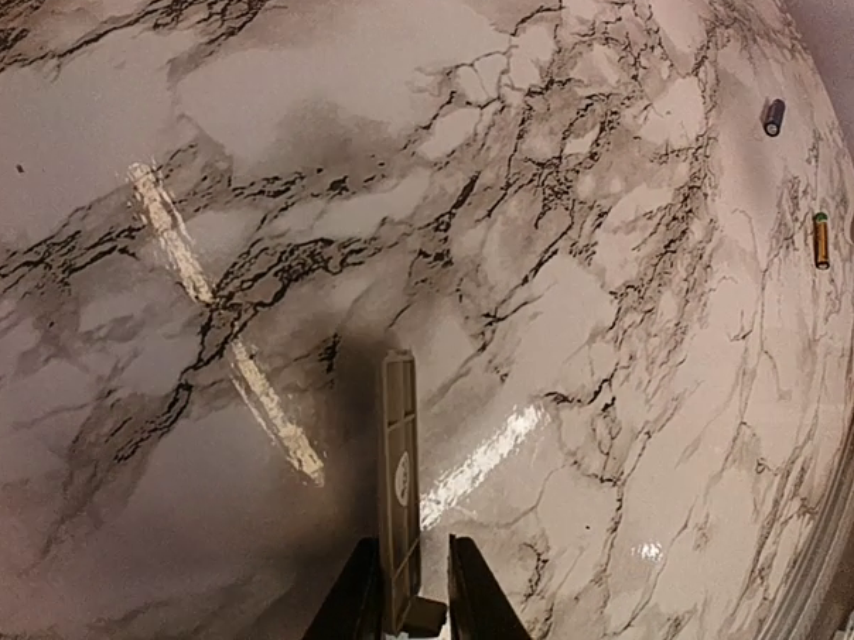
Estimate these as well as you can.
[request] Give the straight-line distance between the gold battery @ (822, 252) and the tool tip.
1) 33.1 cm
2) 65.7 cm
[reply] 1) 33.1 cm
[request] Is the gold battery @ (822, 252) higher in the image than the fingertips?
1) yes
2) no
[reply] 1) yes
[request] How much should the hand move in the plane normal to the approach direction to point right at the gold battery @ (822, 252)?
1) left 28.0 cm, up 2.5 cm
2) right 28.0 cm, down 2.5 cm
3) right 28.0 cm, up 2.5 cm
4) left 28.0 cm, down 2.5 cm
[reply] 3) right 28.0 cm, up 2.5 cm
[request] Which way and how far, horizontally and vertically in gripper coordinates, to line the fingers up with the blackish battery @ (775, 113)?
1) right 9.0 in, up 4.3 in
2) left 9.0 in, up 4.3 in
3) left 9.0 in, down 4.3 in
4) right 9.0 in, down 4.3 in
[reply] 1) right 9.0 in, up 4.3 in
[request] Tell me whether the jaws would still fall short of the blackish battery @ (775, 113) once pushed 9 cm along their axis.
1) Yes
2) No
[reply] 1) Yes
